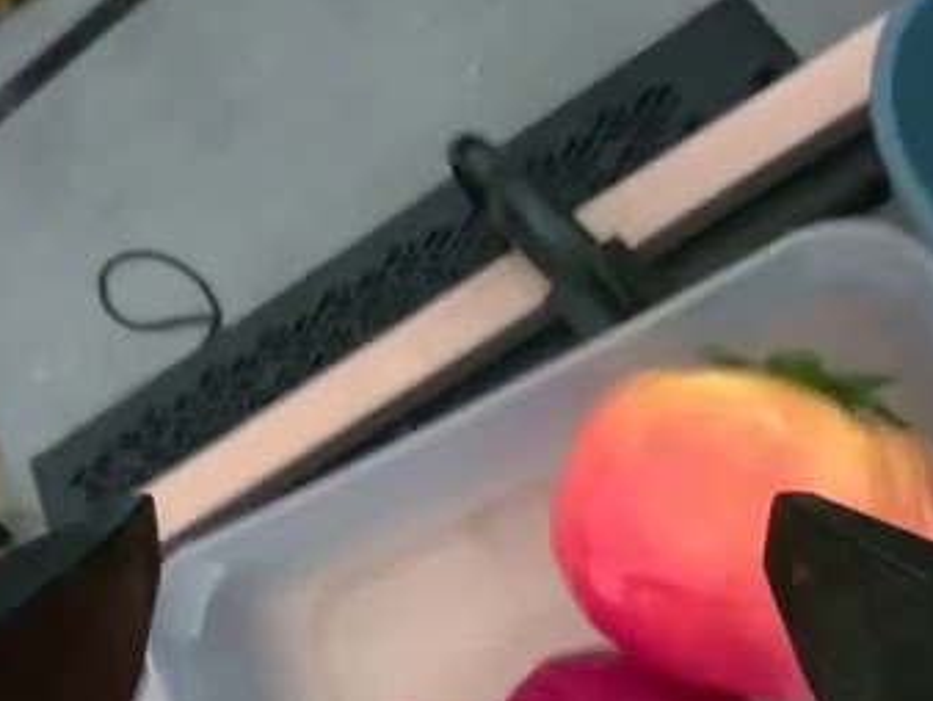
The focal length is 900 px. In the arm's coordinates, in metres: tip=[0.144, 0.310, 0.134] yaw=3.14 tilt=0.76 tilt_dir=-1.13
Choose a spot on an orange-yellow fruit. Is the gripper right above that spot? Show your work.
Orange-yellow fruit: pixel (699, 440)
Going straight down, the gripper lands at: (574, 592)
Gap right in the image ≈ 0.026 m
Gap up in the image ≈ 0.024 m
Image right, in the arm's axes = (cos(yaw), sin(yaw)) = (cos(3.14), sin(3.14)) = (-1.000, 0.002)
Image up, in the arm's axes = (-sin(yaw), cos(yaw)) = (-0.002, -1.000)
Move = gap right * image right + gap up * image up = 0.026 * (-1.000, 0.002) + 0.024 * (-0.002, -1.000) = (-0.026, -0.024) m
New position = tip + move = (0.144, 0.310) + (-0.026, -0.024) = (0.118, 0.286) m
Length of the move = sqrt((-0.026)^2 + (-0.024)^2) = 0.035 m
Lined up (within 0.02 m)? 0.035 >= 0.02, so no
